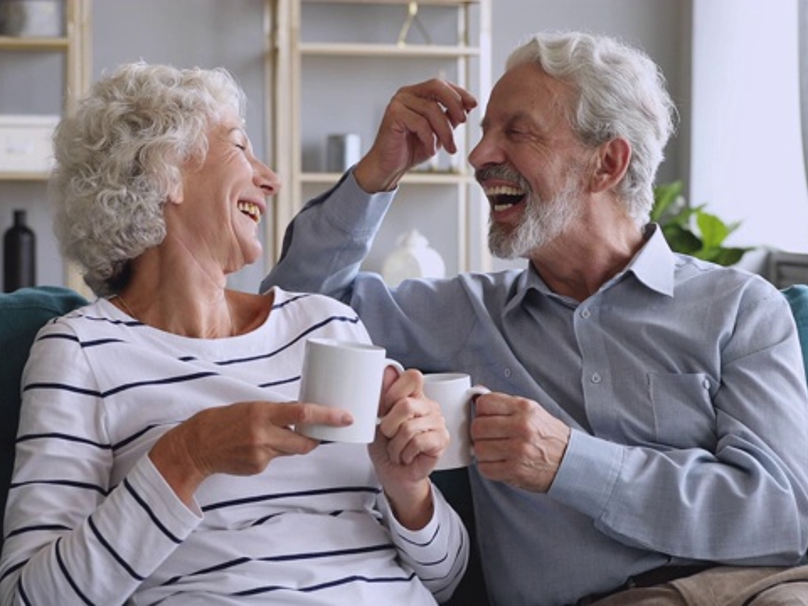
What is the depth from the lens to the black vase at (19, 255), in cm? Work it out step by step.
Opposite edges: (19, 208), (19, 289)
Physical size across the line of sight ≈ 30.1 cm
Apparent size = 289 - 208 = 81 px
Focal length ≈ 1320 px
Distance from the camera = focal length × physical size / apparent size = 1320 × 30.1 / 81 = 490.5 cm
